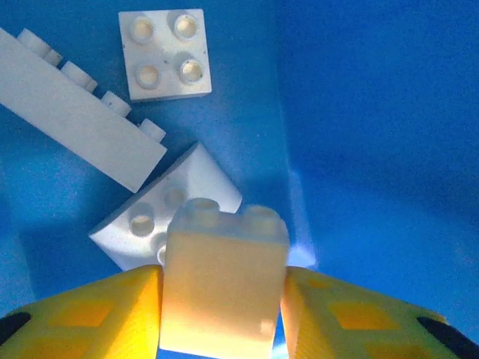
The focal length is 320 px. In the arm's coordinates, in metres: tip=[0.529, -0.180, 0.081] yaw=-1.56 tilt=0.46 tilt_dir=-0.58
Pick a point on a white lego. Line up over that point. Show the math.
White lego: pixel (165, 52)
Where the gripper would land: (221, 283)
Offset right in the picture: about -0.012 m
Offset up in the picture: about 0.074 m
Picture right, in the arm's axes = (cos(yaw), sin(yaw)) = (cos(-1.56), sin(-1.56)) = (0.011, -1.000)
Picture up, in the arm's axes = (-sin(yaw), cos(yaw)) = (1.000, 0.011)
Move = offset right * picture right + offset up * picture up = -0.012 * (0.011, -1.000) + 0.074 * (1.000, 0.011) = (0.074, 0.013) m
New position = tip + move = (0.529, -0.180) + (0.074, 0.013) = (0.603, -0.167) m
Distance to move = sqrt(0.074^2 + 0.013^2) = 0.075 m
Already lined up (within 0.02 m)? 0.075 >= 0.02, so no
